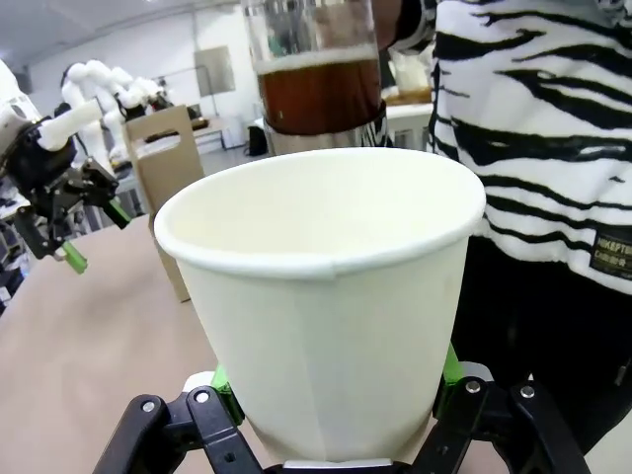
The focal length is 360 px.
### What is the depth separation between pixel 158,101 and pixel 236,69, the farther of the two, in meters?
3.43 m

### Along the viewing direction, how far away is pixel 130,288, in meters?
0.47 m

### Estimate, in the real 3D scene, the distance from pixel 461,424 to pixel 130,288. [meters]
0.50 m

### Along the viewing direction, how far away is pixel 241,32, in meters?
5.17 m

